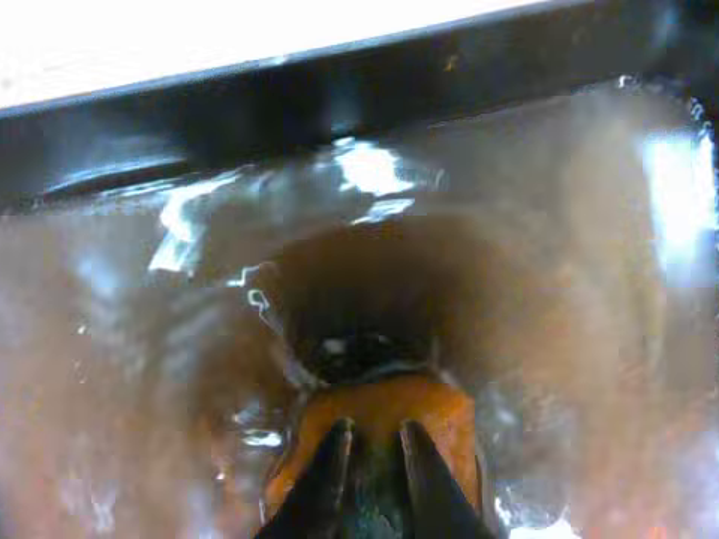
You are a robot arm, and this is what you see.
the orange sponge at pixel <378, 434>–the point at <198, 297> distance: 4.7cm
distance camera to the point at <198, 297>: 10.3cm
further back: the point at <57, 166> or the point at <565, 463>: the point at <565, 463>
